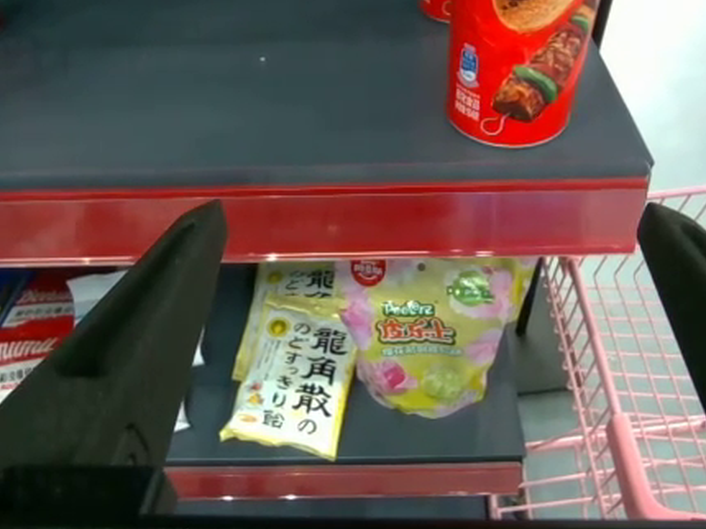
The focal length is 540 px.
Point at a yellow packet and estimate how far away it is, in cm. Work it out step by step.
Pixel: (294, 391)
Edge pixels: (277, 446), (307, 299)
Size in pixels = √((307 − 277)² + (446 − 299)²) = 150 px
Physical size ≈ 18.2 cm
Distance = focal length × physical size / size in pixels = 540 × 18.2 / 150 = 65.5 cm
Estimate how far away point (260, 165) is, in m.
0.274
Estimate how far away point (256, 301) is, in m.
0.689
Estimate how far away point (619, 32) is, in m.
1.975
